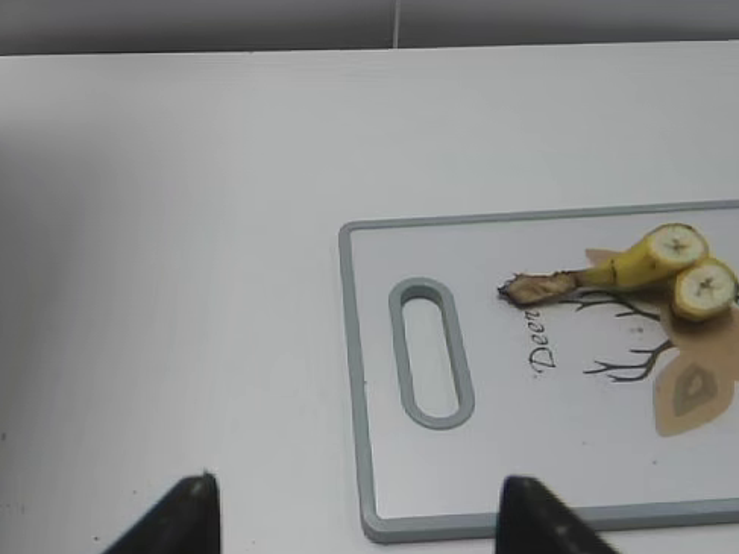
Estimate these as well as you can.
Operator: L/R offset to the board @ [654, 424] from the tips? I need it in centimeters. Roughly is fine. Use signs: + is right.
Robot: 16
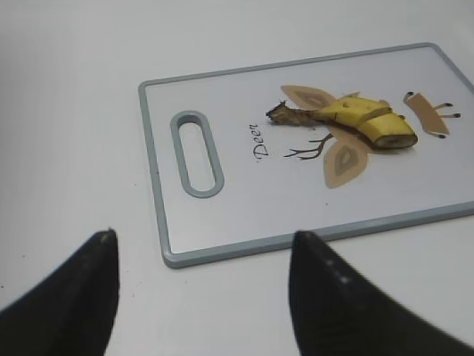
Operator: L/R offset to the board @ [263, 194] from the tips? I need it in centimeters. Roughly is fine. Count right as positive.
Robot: 6
